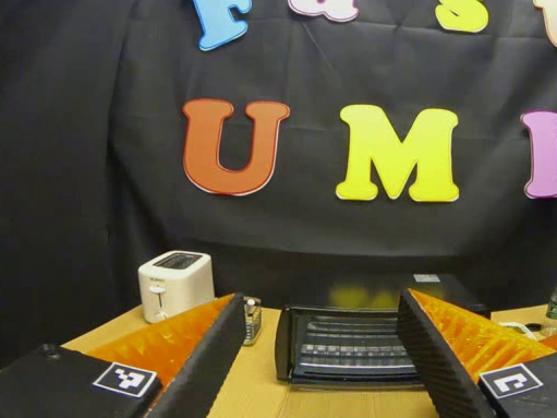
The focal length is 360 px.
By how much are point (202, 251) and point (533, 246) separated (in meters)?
0.909

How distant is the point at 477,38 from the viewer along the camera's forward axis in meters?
0.786

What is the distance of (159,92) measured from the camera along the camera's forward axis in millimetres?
913

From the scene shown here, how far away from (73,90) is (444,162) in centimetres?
100.3

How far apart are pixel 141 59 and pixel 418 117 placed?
82.4 centimetres

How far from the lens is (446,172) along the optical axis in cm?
81.2

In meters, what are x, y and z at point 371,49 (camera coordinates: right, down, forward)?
(0.250, -0.496, 0.841)

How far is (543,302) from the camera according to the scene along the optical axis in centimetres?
77.6

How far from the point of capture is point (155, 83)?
2.982 ft

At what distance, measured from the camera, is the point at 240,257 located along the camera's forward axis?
907 millimetres

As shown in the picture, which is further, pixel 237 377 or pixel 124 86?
pixel 124 86

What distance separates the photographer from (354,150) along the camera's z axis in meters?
0.854

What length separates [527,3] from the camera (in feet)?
2.394

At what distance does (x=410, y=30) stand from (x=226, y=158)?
0.672m

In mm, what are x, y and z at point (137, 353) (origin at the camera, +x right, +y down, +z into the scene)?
(-48, 57, 101)

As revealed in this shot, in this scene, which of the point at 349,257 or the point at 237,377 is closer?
the point at 237,377

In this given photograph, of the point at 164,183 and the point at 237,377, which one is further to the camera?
the point at 164,183

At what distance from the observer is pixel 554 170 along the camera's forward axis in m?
0.731

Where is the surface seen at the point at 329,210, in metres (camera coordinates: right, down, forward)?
(0.127, 0.004, 0.865)

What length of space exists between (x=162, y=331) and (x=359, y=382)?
0.494 meters

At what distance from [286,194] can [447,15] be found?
78.1 centimetres
